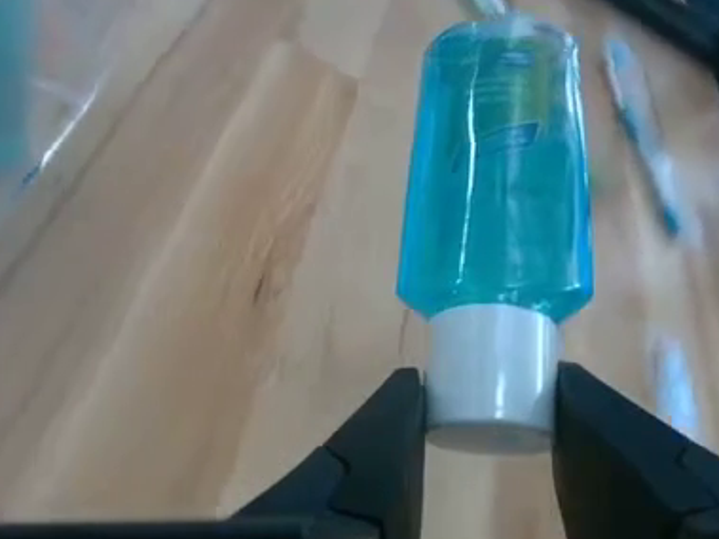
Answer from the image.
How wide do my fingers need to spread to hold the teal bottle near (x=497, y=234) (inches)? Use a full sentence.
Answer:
In reality, the teal bottle near (x=497, y=234) is 1.4 inches wide.
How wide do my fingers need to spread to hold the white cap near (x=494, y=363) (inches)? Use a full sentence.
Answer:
From the image, the width of the white cap near (x=494, y=363) is estimated at 0.8 inches.
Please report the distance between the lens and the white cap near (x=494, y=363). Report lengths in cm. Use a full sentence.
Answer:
The range from the camera to the white cap near (x=494, y=363) is 9.6 centimetres.
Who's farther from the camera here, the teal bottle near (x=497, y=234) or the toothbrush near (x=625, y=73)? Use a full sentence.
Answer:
Between the teal bottle near (x=497, y=234) and the toothbrush near (x=625, y=73), the one lying at greater depth is the toothbrush.
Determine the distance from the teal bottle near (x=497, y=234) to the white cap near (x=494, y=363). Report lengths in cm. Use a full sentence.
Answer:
Taking depth into account, the teal bottle near (x=497, y=234) and the white cap near (x=494, y=363) are 2.4 centimetres apart.
